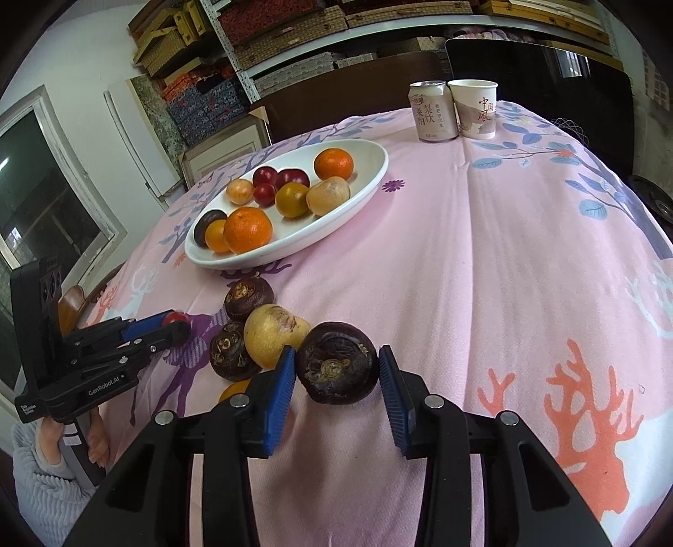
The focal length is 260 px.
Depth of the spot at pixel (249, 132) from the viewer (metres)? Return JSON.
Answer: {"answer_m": 1.048}
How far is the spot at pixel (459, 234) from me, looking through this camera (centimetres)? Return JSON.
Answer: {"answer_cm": 18.0}
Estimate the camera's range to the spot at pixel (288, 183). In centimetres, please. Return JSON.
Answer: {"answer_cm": 24.7}
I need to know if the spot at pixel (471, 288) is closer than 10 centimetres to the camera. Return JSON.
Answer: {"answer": false}
